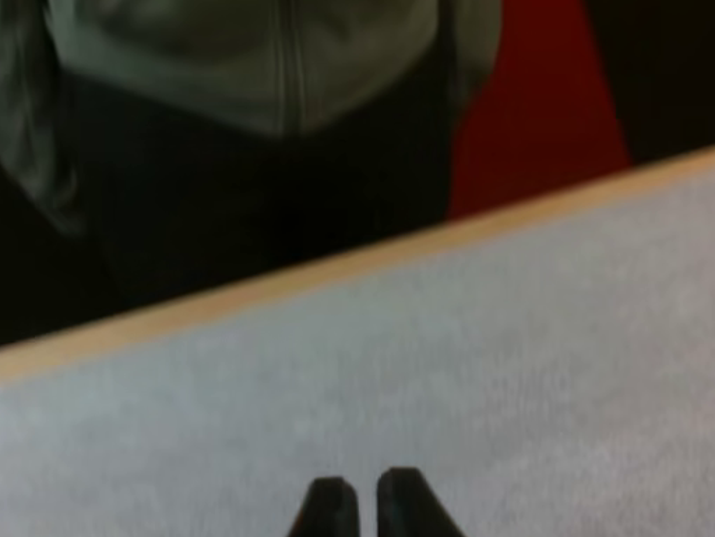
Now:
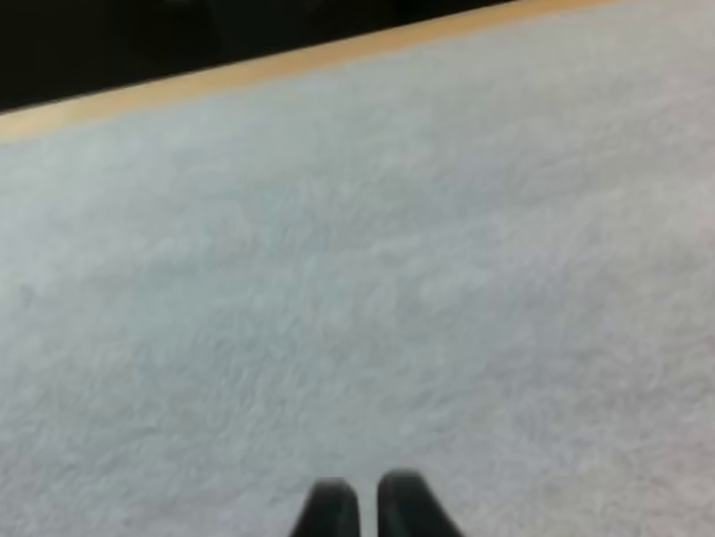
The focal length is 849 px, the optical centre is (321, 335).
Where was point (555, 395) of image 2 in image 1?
out of view
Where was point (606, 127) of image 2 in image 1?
[514, 382]
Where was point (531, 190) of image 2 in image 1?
[452, 457]
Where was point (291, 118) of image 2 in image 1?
[203, 378]
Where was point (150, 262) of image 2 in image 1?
out of view
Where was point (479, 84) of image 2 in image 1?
[386, 335]
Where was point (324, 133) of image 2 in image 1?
[239, 396]
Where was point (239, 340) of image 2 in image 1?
out of view
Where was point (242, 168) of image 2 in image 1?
[157, 441]
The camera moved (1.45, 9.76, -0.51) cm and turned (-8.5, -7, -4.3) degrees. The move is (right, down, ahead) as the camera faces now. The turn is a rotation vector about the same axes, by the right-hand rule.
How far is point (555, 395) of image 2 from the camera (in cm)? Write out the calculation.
Match in image 1: out of view, so can't triangulate
Depth by eye ≈ 42.6 cm
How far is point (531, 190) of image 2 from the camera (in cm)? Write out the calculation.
Match in image 1: (452, 457)
Lens distortion: small
With the camera's turn undone = (452, 457) rotated by (8.5, 7, 4.3) degrees = (554, 345)
Parallax in y = 345 - 190 = 155 px
Pixels from centre = 345 - 335 = 10 px
Depth = (focal length × move down - pixels from centre × move ahead) / parallax = (849 × 9.76 - 10 × (-0.51)) / 155 = (8286.24 - (-5.1)) / 155 = 8291.34 / 155 = 53.5 cm
